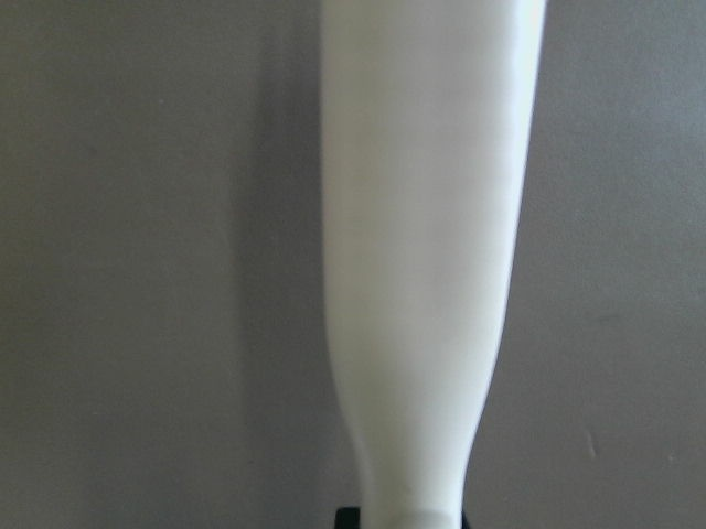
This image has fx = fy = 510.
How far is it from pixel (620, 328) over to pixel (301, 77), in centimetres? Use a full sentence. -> distance from pixel (620, 328) to pixel (301, 77) is roughly 18.9 cm
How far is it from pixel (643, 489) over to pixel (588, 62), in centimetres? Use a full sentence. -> distance from pixel (643, 489) to pixel (588, 62) is roughly 22.0 cm
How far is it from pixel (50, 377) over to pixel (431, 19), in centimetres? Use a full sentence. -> distance from pixel (50, 377) to pixel (431, 19) is roughly 21.2 cm
